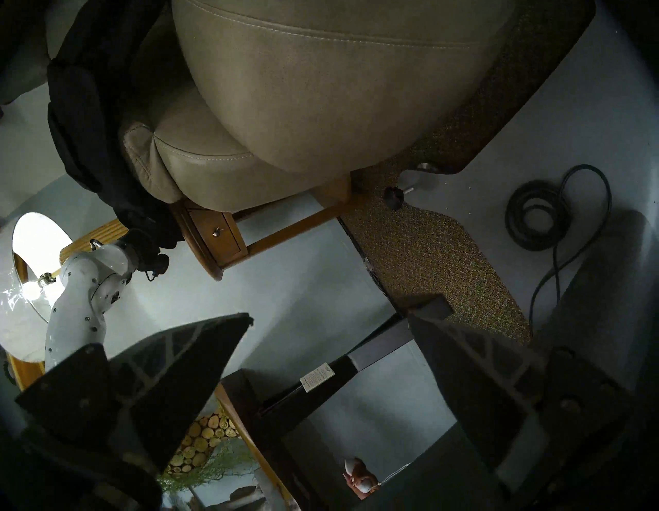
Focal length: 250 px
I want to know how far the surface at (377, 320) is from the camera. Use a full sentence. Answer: The estimated depth of the surface at (377, 320) from the camera is 115.8 centimeters.
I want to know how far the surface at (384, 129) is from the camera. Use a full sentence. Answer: The estimated depth of the surface at (384, 129) from the camera is 26.4 centimeters.
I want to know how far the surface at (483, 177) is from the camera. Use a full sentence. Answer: The estimated depth of the surface at (483, 177) from the camera is 44.0 centimeters.
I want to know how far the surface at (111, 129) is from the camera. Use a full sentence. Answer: The estimated depth of the surface at (111, 129) from the camera is 26.7 centimeters.
